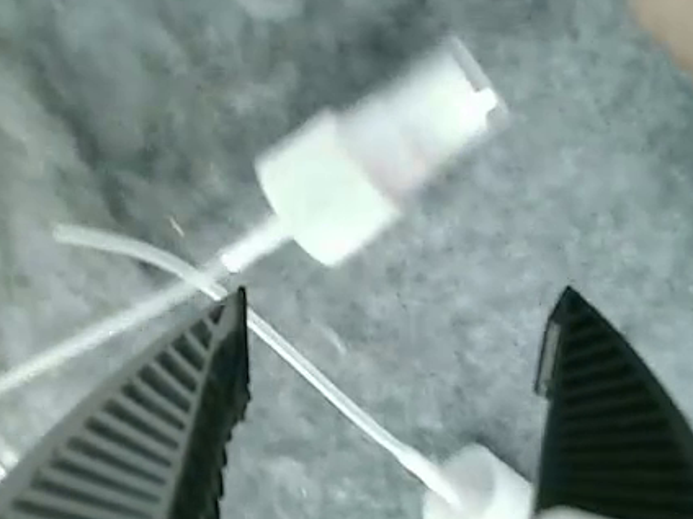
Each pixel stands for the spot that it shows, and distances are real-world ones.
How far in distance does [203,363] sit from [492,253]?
2.72 inches

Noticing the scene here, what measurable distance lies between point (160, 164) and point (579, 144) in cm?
8.0

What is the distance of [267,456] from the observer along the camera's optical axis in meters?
0.180

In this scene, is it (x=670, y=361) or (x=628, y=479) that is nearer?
(x=628, y=479)

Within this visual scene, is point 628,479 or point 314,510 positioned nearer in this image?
point 628,479

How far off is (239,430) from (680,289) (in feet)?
0.339

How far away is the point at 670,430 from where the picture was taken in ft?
0.315

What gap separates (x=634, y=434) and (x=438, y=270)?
65mm

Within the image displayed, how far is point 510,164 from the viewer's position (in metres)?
0.143

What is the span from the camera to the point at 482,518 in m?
0.185

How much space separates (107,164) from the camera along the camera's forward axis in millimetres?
141

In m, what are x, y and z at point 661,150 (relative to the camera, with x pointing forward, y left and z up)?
(0.143, -0.060, 0.021)

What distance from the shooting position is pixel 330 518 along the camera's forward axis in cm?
19.1

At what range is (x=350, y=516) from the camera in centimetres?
19.1

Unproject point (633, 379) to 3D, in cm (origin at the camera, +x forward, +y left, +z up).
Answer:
(10.6, -4.0, -1.7)

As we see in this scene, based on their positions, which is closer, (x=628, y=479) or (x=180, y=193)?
(x=628, y=479)

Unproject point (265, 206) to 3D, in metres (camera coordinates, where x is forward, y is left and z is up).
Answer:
(0.146, 0.016, 0.011)

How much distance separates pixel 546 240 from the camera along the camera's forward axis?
0.498ft

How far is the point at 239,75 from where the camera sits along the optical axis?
13.3 cm

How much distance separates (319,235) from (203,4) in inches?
1.91

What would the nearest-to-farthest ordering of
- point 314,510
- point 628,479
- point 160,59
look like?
point 628,479 < point 160,59 < point 314,510

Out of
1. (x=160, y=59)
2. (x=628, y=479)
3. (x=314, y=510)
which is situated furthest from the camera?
(x=314, y=510)

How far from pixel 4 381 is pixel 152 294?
43 mm
